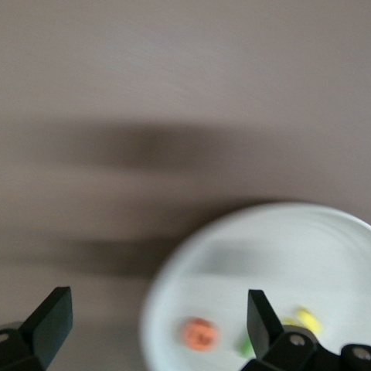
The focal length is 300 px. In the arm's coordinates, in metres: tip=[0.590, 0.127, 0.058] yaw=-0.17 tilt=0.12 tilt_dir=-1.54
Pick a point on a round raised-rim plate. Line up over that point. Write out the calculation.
Round raised-rim plate: at (296, 255)
Spot straight below the gripper: (164, 246)
Gap right in the image: about 0.100 m
Gap up in the image: about -0.008 m
Image right, in the arm's axes = (cos(yaw), sin(yaw)) = (cos(-0.17), sin(-0.17)) = (0.986, -0.169)
Image up, in the arm's axes = (-sin(yaw), cos(yaw)) = (0.169, 0.986)
Move = gap right * image right + gap up * image up = 0.100 * (0.986, -0.169) + (-0.008) * (0.169, 0.986) = (0.097, -0.025) m
New position = tip + move = (0.590, 0.127) + (0.097, -0.025) = (0.687, 0.102) m
Distance to move = sqrt(0.097^2 + (-0.025)^2) = 0.100 m
Lined up to begin with (within 0.02 m)? 0.100 >= 0.02, so no
